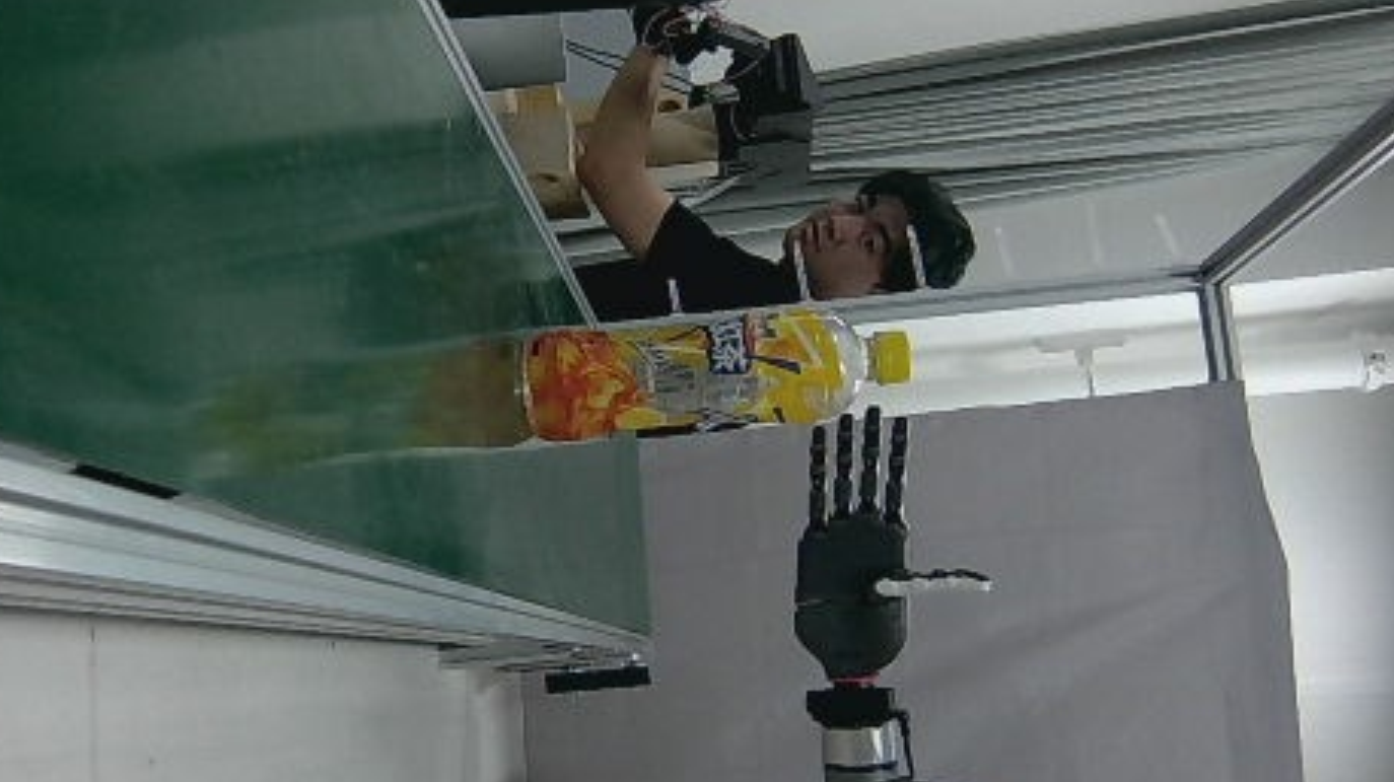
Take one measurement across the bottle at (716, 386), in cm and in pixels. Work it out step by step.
True size ~ 6.4 cm
Opposite edges: (711, 318), (720, 427)
Apparent size = sqrt((720 - 711)**2 + (427 - 318)**2) = 109 px
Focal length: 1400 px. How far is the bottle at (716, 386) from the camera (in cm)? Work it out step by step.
Distance = focal length * true size / apparent size = 1400 * 6.4 / 109 = 82.2 cm
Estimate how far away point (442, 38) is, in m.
0.673
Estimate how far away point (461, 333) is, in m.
0.652
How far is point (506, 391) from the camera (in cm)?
76.3
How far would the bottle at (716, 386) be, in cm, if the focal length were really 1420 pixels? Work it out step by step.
Distance = focal length * true size / apparent size = 1420 * 6.4 / 109 = 83.4 cm
